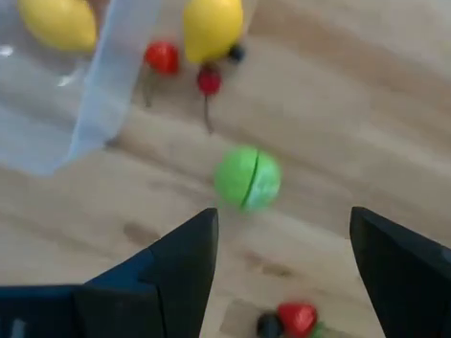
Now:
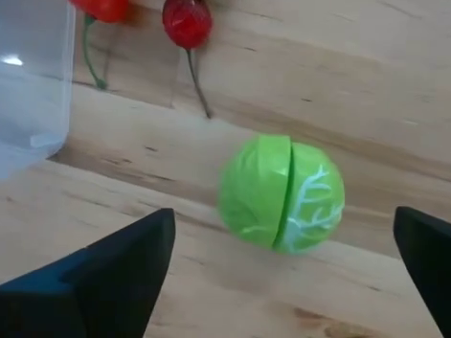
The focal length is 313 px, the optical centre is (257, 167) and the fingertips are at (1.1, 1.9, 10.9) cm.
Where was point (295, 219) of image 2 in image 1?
[255, 187]
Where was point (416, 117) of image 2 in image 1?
[316, 143]
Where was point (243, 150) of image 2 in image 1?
[232, 154]
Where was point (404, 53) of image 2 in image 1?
[313, 111]
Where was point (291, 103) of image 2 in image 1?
[255, 130]
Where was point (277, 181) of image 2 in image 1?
[248, 169]
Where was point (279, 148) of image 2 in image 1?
[251, 156]
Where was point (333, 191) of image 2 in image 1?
[275, 177]
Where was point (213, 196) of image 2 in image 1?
[206, 177]
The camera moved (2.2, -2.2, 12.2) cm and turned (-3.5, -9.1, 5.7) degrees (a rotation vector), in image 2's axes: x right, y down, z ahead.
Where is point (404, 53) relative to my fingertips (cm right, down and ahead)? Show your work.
Match in image 1: (313, 111)
Lens distortion: small
Corrected for the turn = (313, 111) rotated by (3.5, 9.1, -5.7) degrees = (360, 80)
Parallax in x = 360 - 404 = -44 px
Pixels from centre = 360 - 257 = 103 px
Depth = (focal length * move right - pixels from centre * move ahead) / parallax = (313 * 2.2 - 103 * 12.2) / (-44) = (688.6 - 1256.6) / (-44) = -568 / (-44) = 12.9 cm
Right of the camera = (x - centre x) * depth / focal length = (404 - 257) * 12.9 / 313 = 6.1 cm
Down from the camera = (y - centre y) * depth / focal length = (53 - 167) * 12.9 / 313 = -4.7 cm
From the fingertips = (right, down, depth) - fingertips = (6.1, -4.7, 12.9) - (1.1, 1.9, 10.9) = (5.0, -6.6, 2.0) cm
Between the fingers? no
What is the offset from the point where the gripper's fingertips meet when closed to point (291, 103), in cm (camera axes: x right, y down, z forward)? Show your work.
Match in image 1: (255, 130)
Lens distortion: small, but the parallax is too slight for a reliable depth
Depth by eye: about 14.7 cm
Right of the camera = (x - centre x) * depth / focal length = (291 - 257) * 14.7 / 313 = 1.6 cm
Down from the camera = (y - centre y) * depth / focal length = (103 - 167) * 14.7 / 313 = -3.0 cm
From the fingertips = (right, down, depth) - fingertips = (1.6, -3.0, 14.7) - (1.1, 1.9, 10.9) = (0.5, -4.9, 3.8) cm
Between the fingers? no
